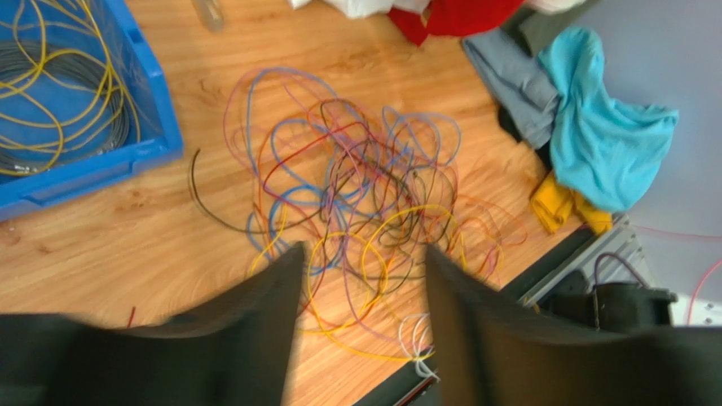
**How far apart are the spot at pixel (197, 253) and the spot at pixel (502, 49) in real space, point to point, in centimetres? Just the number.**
55.0

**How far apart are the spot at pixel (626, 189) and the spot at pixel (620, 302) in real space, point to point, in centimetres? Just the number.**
27.2

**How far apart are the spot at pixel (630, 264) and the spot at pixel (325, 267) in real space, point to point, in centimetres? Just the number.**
62.8

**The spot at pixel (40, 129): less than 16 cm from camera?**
No.

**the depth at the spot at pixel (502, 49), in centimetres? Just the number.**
59.7

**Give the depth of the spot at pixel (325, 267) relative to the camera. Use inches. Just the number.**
15.8

